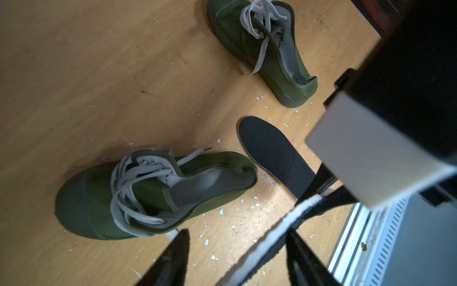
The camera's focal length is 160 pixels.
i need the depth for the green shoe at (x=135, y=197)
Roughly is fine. 7 inches.
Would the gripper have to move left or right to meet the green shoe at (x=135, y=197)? Left.
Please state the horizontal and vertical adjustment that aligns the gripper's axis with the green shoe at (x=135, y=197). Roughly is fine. 4 inches to the left, then 2 inches down.
